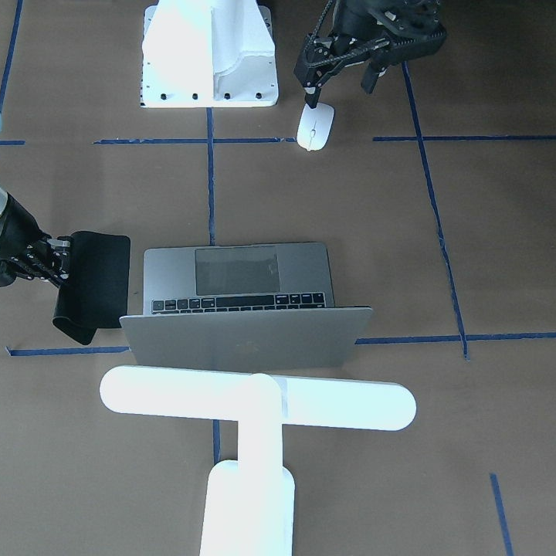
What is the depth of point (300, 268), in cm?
88.4
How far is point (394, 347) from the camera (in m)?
0.846
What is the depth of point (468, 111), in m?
1.058
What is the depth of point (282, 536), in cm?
41.5
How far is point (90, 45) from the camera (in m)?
1.077
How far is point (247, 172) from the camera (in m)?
0.972
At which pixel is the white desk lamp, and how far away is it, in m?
(249, 503), 0.421 m
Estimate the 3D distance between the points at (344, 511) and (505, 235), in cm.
55.2
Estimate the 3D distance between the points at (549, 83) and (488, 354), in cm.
62.7
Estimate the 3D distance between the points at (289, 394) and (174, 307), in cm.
41.6
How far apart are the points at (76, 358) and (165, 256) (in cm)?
21.4
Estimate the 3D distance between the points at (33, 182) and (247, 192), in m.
0.377
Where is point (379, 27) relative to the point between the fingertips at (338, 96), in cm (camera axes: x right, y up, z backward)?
2.5, 3.2, 13.2
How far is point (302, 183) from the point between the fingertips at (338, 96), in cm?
24.3
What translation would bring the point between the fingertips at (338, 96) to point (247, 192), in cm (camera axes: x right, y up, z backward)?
-12.7, -9.7, -21.8
